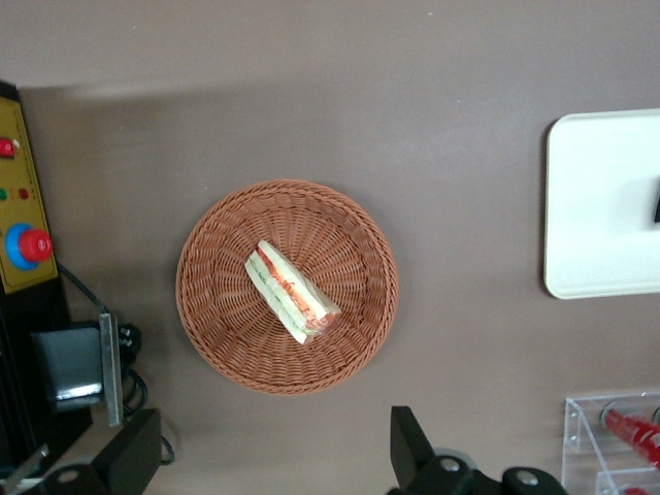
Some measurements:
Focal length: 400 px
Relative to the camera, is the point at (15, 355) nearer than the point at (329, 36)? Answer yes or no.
Yes.
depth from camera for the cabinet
I can't spot any cabinet.
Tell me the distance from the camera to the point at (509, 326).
0.608m.
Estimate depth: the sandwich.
0.496m.
